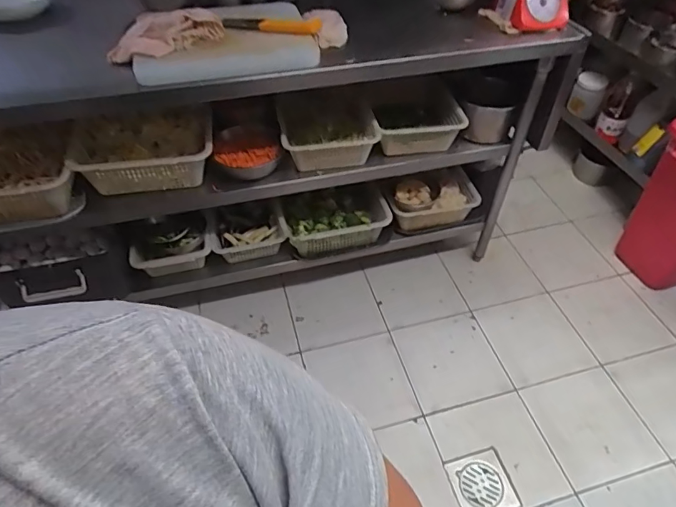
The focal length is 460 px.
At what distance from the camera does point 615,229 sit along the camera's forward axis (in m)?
1.857

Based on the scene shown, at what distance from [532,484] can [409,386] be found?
1.341ft

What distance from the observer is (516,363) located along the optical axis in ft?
4.827

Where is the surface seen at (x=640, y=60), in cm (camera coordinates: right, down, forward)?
(112.0, -71.7, 171.4)

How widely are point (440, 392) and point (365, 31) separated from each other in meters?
1.047

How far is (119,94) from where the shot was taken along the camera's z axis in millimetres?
967

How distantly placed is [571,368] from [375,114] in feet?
3.293

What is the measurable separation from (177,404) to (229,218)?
1.411m

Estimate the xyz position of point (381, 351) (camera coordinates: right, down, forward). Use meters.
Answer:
(0.140, 0.315, 1.490)

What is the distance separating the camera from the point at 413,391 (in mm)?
1407

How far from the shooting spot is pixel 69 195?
1.229 meters

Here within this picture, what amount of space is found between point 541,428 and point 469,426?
0.680 feet

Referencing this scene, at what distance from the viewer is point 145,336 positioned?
17.1cm

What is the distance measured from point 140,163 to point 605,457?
1473mm

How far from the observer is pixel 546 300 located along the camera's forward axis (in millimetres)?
1636

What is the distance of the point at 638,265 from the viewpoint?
5.519 feet

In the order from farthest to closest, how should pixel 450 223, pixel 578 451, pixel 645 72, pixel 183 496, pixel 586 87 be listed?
1. pixel 586 87
2. pixel 645 72
3. pixel 450 223
4. pixel 578 451
5. pixel 183 496

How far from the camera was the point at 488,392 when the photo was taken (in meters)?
1.405

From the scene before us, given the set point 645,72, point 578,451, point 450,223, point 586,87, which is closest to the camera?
point 578,451

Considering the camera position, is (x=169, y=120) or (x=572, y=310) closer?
(x=169, y=120)

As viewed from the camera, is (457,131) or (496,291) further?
(496,291)

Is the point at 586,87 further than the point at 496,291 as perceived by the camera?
Yes

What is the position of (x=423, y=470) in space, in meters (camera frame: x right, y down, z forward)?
(0.235, 0.593, 1.262)
